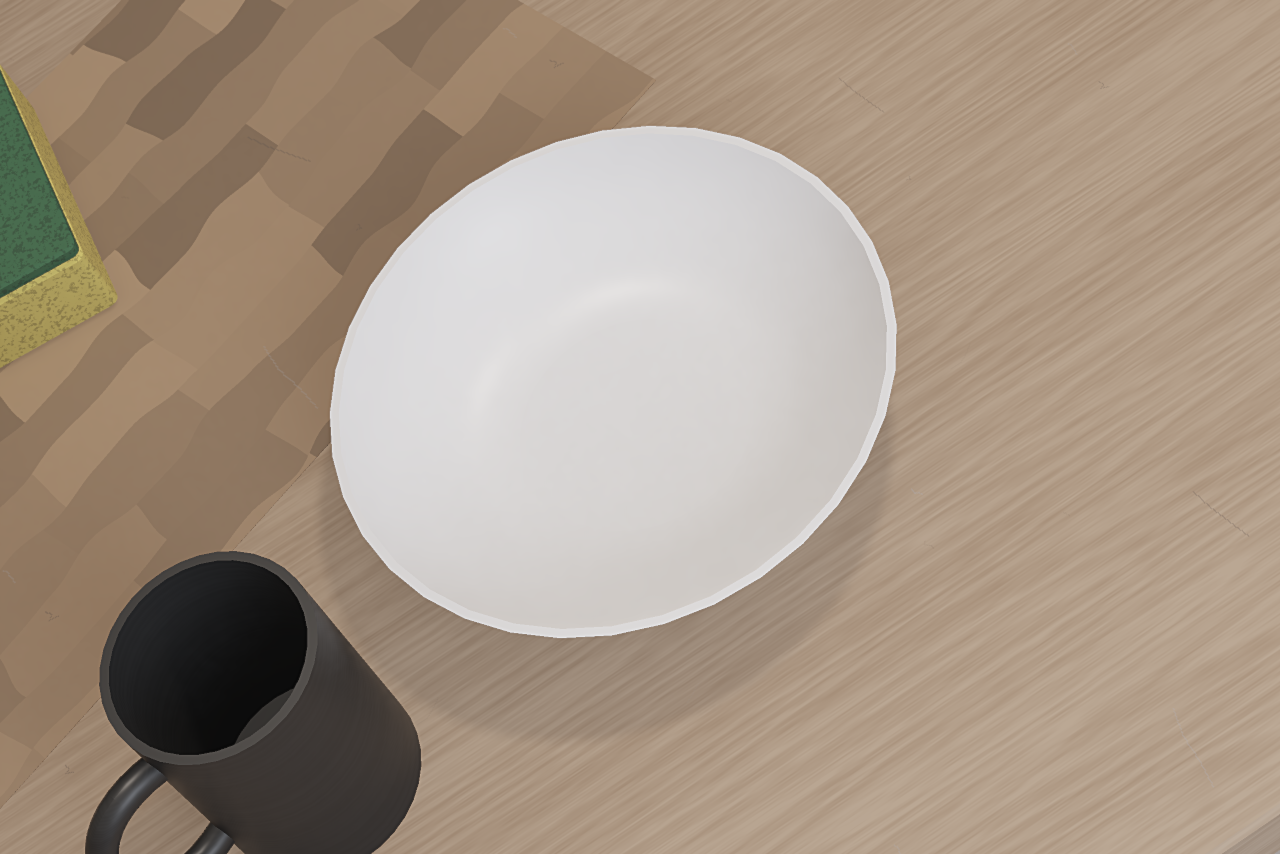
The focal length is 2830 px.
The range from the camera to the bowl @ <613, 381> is 36.7 in.
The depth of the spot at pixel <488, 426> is 36.8 in.
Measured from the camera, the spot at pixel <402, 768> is 34.3 in away.
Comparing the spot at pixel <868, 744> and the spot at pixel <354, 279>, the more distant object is the spot at pixel <354, 279>.
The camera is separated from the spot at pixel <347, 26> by 41.0 in.
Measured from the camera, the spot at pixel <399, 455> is 36.2 in away.
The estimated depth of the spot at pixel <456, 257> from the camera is 37.2 in.
